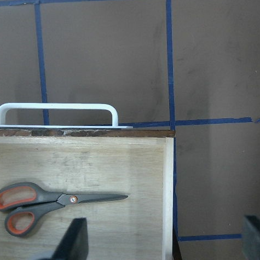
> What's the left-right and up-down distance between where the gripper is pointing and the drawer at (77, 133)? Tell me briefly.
The move is 9.6 cm left and 3.8 cm up.
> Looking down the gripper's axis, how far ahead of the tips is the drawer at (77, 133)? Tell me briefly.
It's 16.1 cm.
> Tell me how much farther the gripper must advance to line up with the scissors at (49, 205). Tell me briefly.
That'd be 21.2 cm.
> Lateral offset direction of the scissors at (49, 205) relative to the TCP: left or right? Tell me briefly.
Going by the photo, left.
